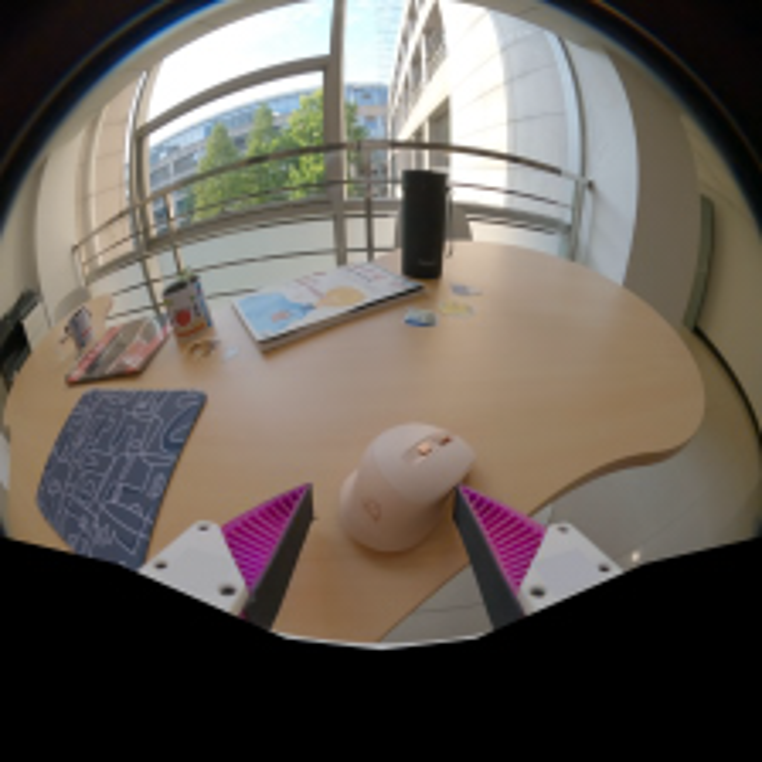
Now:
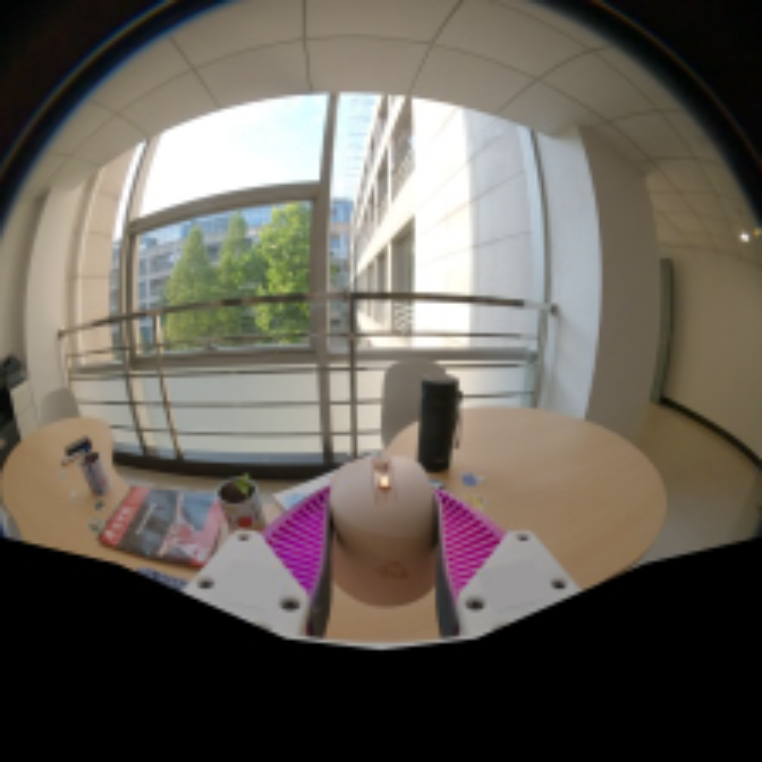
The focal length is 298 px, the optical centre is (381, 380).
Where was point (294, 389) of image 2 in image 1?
[309, 238]
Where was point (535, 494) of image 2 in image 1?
[544, 319]
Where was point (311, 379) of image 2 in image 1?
[327, 227]
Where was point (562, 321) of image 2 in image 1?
[599, 198]
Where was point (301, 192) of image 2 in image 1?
[310, 64]
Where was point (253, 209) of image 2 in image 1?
[266, 89]
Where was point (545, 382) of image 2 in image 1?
[580, 256]
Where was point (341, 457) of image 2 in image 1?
hidden
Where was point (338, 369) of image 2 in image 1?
[354, 216]
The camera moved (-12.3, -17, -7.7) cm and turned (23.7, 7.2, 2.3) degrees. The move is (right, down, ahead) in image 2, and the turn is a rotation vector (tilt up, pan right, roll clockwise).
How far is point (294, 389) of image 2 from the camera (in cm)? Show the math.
In image 1: (309, 238)
Lens distortion: too large to triangulate
Depth ≈ 181.6 cm
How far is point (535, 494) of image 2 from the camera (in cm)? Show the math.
In image 1: (544, 319)
Lens distortion: too large to triangulate
Depth ≈ 54.8 cm
